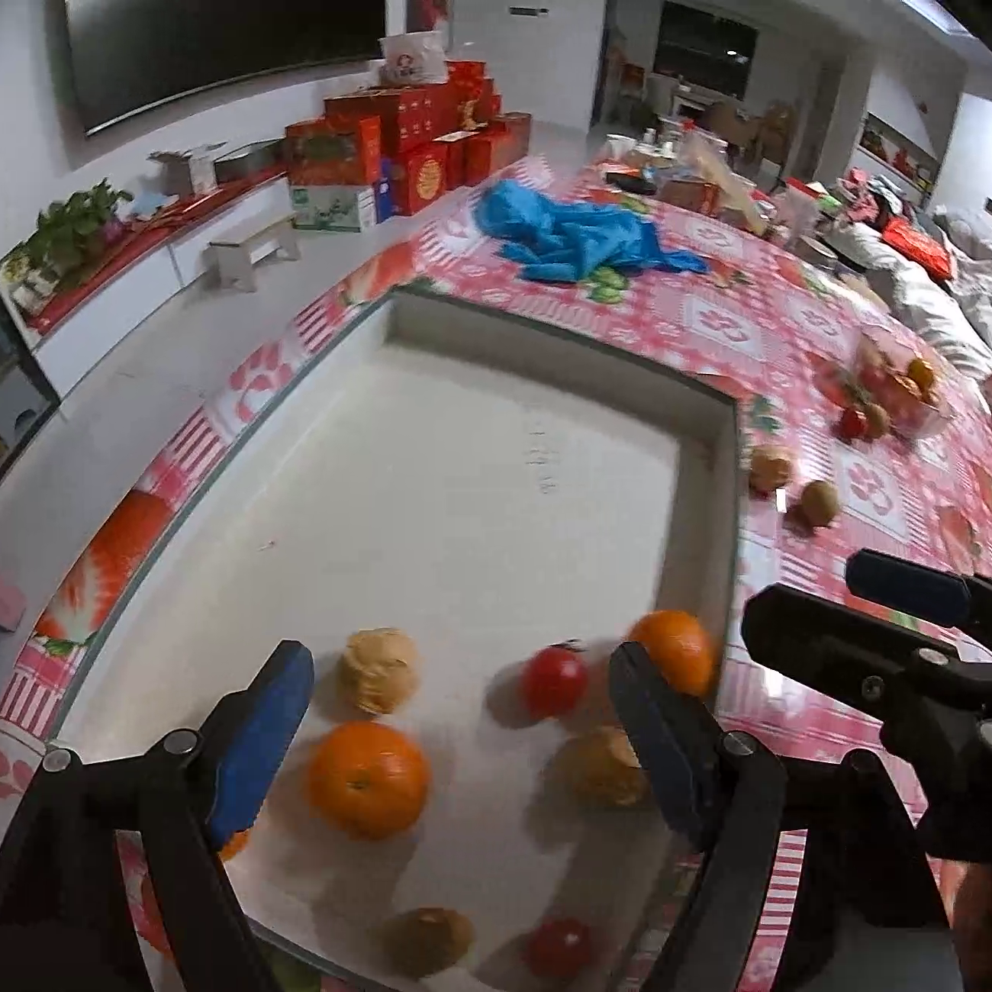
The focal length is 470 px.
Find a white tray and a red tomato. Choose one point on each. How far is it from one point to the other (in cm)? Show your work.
White tray: pixel (729, 495), depth ≈ 19.1 cm
Red tomato: pixel (552, 681), depth ≈ 14.9 cm
Gap across the image ≈ 11.3 cm
Depth gap = 19.1 − 14.9 = 4.2 cm
Straight-line distance = √(gap across the image² + depth gap²) = √(11.3² + 4.2²) = 12.1 cm
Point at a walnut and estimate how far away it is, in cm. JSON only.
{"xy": [376, 671], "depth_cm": 14.3}
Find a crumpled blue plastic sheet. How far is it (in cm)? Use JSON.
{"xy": [571, 229], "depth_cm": 33.9}
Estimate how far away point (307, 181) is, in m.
1.41
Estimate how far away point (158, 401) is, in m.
1.02
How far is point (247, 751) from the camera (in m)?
0.07
